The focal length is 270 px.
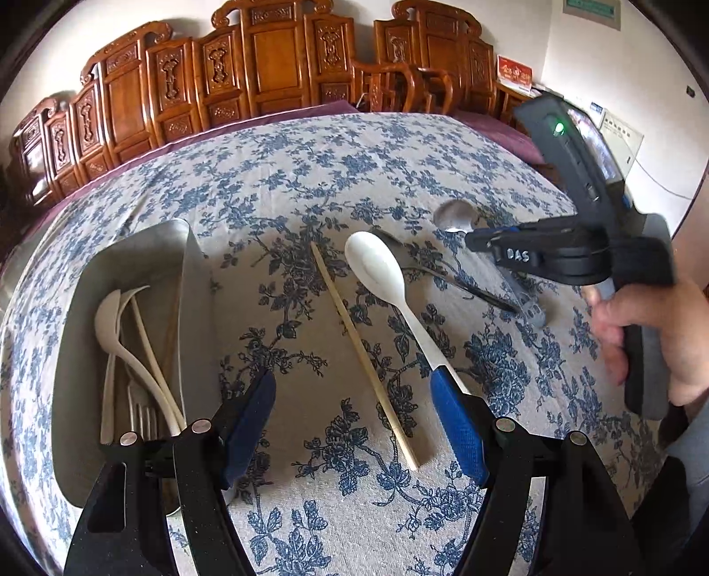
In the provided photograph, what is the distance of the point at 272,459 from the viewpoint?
0.13m

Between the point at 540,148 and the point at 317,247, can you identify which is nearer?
the point at 540,148

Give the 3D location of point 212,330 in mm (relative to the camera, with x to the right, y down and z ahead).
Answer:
(-102, 21, 178)

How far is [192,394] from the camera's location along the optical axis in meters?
0.11

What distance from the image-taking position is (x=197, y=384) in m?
0.12

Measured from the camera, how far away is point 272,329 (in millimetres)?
185

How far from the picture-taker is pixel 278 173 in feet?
1.06

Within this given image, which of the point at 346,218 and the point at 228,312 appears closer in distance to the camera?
the point at 228,312

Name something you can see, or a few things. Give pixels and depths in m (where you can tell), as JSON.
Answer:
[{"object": "dark metal spoon", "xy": [461, 284], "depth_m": 0.214}, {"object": "single chopstick", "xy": [361, 350], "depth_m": 0.175}, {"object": "white spoon", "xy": [381, 275], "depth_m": 0.202}, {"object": "spoon bowl", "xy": [457, 215], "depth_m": 0.247}, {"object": "metal tray", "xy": [195, 284], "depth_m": 0.164}, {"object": "panel", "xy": [621, 138]}]

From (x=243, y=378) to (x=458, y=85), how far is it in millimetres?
876

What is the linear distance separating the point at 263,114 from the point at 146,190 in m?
0.86

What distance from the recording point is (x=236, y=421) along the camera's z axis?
0.255 ft

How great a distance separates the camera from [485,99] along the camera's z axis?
105.9 cm

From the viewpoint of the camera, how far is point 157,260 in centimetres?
19.7

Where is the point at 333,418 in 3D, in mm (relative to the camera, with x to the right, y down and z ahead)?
(-12, 69, 149)

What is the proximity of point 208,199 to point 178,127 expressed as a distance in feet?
3.25

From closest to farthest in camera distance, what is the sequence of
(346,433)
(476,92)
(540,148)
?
(540,148) → (346,433) → (476,92)

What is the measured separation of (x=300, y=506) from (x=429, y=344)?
0.13 metres
